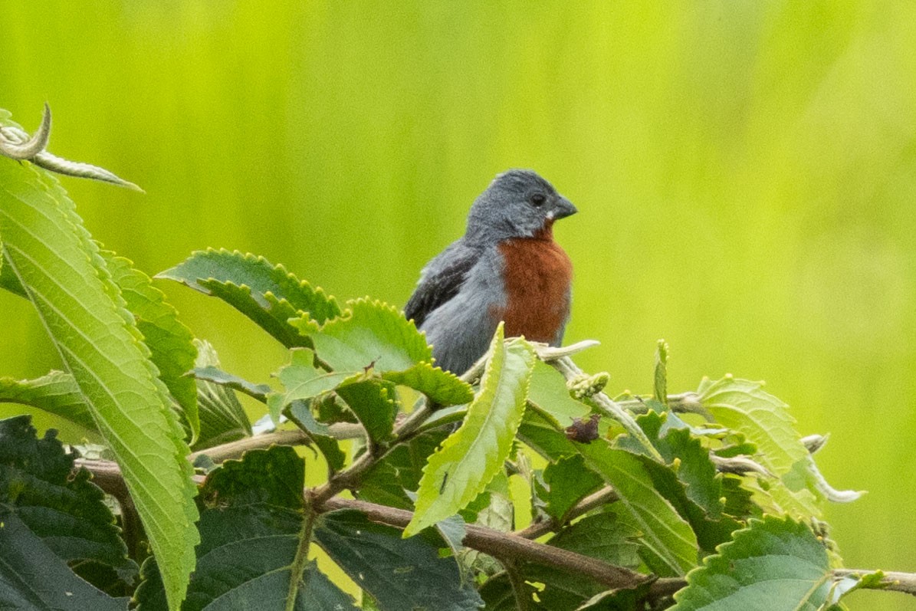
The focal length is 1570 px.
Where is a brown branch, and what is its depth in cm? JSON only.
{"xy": [503, 544], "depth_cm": 41.7}
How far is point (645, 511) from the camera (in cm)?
41.1
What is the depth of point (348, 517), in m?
0.41
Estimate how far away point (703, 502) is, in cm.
41.6
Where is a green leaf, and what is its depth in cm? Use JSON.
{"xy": [477, 437], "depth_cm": 38.7}
